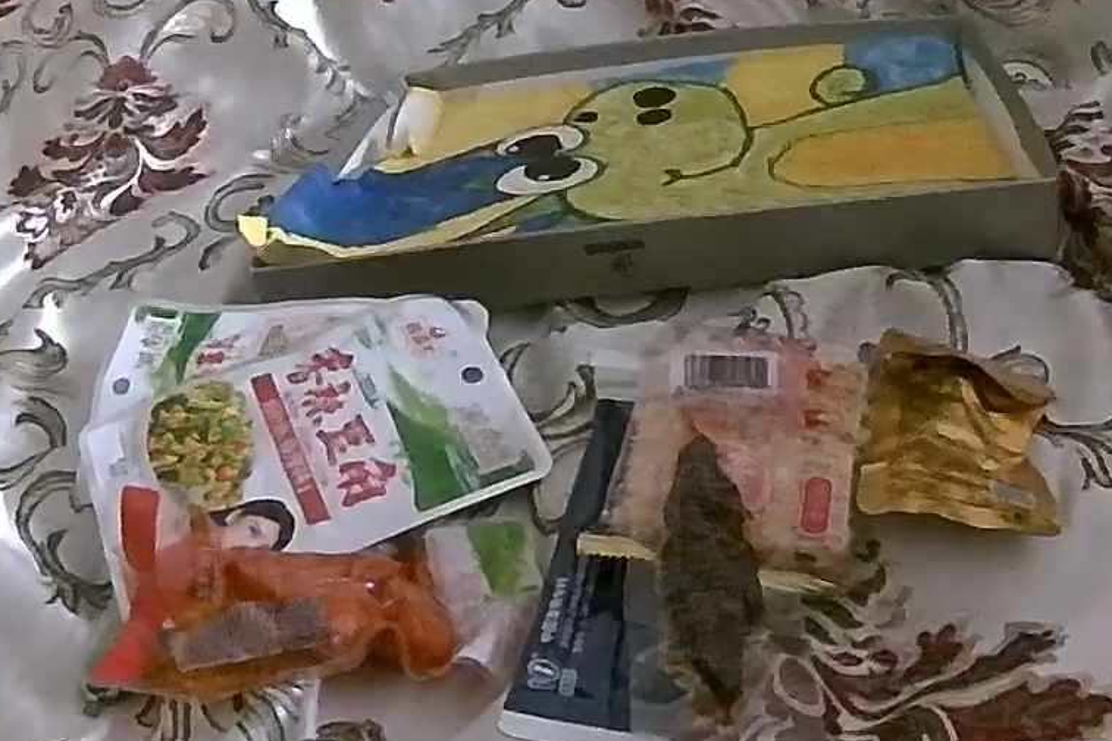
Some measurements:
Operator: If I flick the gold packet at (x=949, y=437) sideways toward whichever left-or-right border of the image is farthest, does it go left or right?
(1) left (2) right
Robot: 1
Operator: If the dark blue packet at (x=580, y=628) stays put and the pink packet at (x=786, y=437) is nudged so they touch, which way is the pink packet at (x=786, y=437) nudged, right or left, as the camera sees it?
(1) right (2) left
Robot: 2
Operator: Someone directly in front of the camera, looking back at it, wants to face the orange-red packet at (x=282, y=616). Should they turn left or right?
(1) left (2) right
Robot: 2
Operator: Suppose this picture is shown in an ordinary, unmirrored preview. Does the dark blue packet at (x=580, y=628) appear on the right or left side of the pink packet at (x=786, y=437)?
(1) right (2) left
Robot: 2
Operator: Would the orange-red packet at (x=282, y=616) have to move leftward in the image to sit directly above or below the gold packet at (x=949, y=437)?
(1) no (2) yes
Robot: 1
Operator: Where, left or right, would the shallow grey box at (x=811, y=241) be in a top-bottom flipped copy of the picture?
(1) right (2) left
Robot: 1
